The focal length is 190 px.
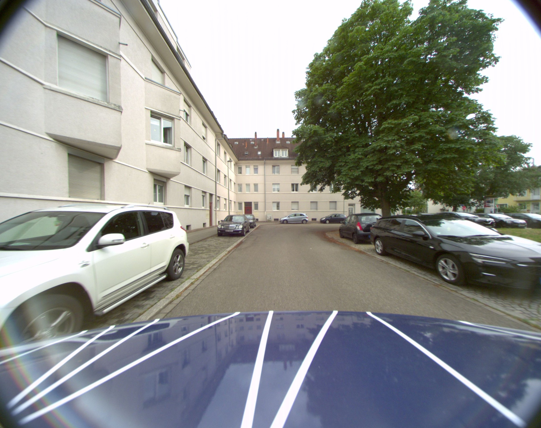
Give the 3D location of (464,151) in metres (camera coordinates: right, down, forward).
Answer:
(10.66, -3.56, 10.50)

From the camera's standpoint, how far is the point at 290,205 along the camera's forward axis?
31439mm

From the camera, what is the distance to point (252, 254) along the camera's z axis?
769 cm

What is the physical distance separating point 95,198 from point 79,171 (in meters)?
1.00

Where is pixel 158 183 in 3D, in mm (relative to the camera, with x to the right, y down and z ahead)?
(-6132, -1788, 10323)

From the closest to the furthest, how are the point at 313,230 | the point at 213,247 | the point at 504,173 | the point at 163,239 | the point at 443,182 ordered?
the point at 163,239, the point at 213,247, the point at 443,182, the point at 313,230, the point at 504,173

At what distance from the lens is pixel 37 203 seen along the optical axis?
4.92m

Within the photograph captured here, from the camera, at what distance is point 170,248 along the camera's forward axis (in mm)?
4067

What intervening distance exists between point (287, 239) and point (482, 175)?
126 feet

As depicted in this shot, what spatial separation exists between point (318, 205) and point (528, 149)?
32.0 metres

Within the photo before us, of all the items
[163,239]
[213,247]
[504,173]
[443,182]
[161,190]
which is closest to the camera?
[163,239]

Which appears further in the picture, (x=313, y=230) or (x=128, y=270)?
(x=313, y=230)

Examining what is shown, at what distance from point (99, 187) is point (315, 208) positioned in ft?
92.4

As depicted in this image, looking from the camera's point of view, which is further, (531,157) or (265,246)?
(531,157)

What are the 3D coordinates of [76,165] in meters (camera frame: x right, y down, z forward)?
(-6.19, -1.59, 6.02)

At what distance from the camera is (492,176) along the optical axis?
2894 cm

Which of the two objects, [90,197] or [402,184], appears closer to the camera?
[90,197]

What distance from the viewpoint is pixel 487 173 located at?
29.5m

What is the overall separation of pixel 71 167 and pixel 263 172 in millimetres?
26614

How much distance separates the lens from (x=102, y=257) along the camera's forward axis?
241 cm

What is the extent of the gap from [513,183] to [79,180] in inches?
1954

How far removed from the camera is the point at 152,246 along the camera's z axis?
359cm

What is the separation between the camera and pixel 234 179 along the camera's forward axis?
29.8m
